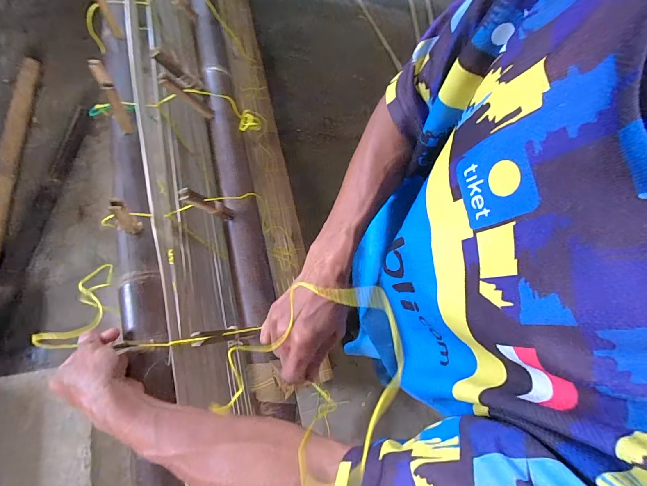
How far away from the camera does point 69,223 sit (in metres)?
1.28

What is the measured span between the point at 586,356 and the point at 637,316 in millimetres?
27

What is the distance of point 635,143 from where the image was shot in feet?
0.41

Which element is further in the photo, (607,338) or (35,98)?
(35,98)

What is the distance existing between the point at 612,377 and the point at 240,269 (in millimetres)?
335

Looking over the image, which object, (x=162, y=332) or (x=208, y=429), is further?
(x=162, y=332)

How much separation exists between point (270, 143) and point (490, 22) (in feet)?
3.99

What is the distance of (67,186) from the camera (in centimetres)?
129.3

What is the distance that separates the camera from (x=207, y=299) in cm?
50.8

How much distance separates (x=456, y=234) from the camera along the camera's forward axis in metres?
0.22

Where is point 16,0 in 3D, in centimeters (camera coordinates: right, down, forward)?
(-139.8, -110.5, 144.5)

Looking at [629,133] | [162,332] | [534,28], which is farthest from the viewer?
[162,332]

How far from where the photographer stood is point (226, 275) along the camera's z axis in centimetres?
53.8

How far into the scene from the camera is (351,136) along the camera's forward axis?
1450 mm

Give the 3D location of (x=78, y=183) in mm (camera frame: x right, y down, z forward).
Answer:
(-1012, -247, 1312)

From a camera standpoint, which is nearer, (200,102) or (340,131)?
(200,102)

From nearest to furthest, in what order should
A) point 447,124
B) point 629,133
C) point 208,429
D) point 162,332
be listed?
point 629,133
point 208,429
point 447,124
point 162,332

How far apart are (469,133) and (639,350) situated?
0.477ft

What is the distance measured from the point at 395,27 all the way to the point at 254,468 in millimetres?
1949

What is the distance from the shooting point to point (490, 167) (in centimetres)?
19.2

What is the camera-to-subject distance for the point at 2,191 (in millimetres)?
1274

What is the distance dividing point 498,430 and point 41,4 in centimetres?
231.1

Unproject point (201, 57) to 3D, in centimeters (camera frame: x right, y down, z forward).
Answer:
(-20.7, -31.3, 53.6)
